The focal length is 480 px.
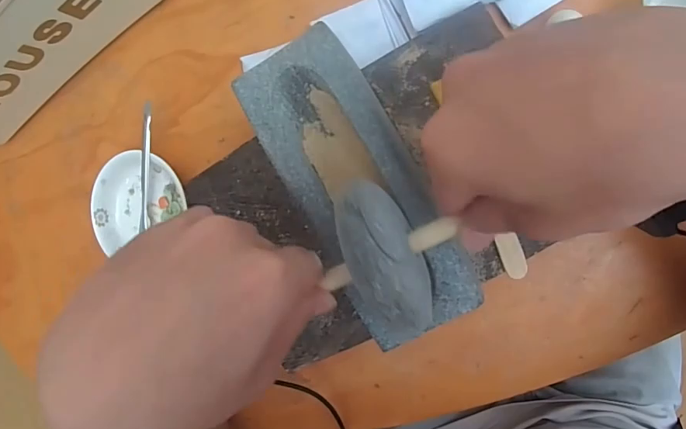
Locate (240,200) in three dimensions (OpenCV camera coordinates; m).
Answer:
(-0.066, -0.009, 0.304)

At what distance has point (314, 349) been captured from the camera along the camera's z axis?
1.008 ft

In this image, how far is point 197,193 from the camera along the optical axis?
12.40 inches

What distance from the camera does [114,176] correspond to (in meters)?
0.349

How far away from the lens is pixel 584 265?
297 millimetres

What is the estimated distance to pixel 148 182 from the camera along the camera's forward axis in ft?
1.139

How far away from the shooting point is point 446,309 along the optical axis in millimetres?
235

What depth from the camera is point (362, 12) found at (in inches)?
11.97

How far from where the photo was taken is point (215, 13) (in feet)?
1.091

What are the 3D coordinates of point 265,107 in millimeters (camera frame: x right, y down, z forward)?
(-40, -55, 241)

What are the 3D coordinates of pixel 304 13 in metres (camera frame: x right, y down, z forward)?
(-0.029, -0.144, 0.320)

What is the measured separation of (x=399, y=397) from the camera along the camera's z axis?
1.112 feet
